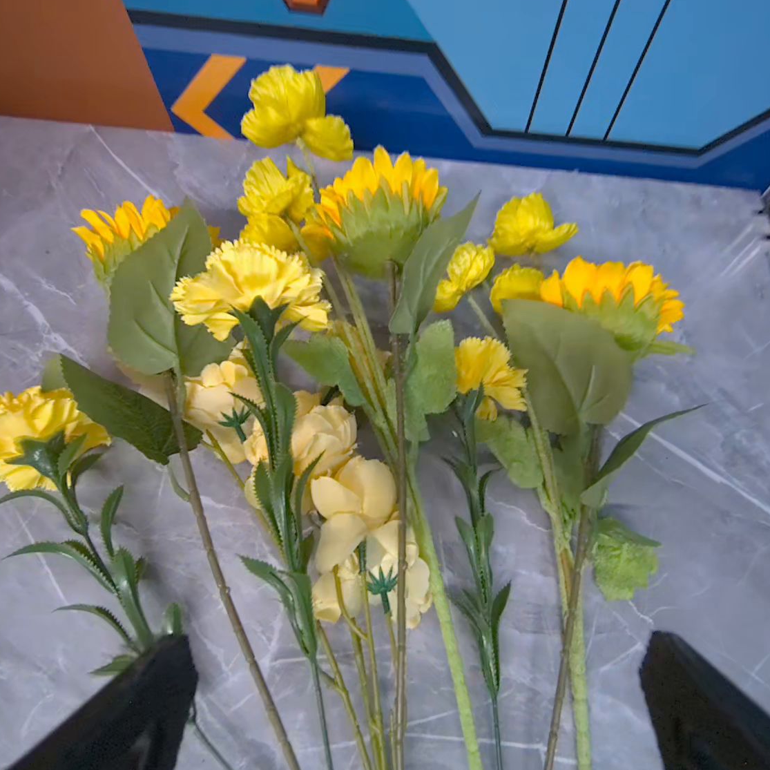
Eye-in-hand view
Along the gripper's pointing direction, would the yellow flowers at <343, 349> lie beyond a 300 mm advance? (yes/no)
No

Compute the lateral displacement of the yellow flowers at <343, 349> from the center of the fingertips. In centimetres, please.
4.8 left

